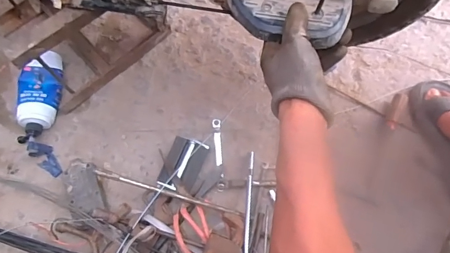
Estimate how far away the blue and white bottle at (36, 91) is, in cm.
75.4
